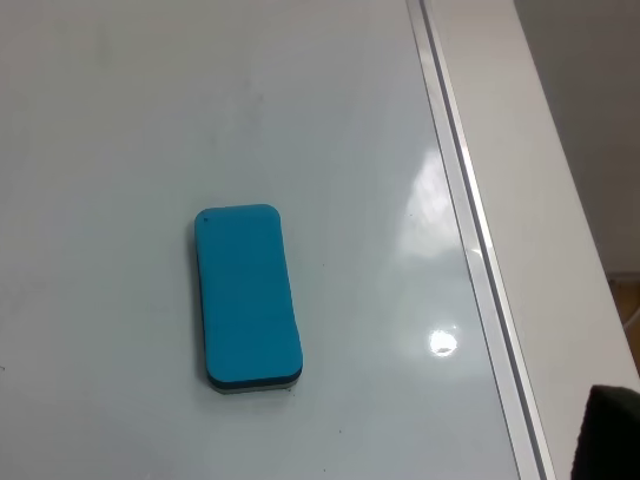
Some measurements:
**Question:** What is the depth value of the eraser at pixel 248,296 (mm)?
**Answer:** Around 429 mm.

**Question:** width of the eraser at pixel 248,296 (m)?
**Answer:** Around 0.055 m.

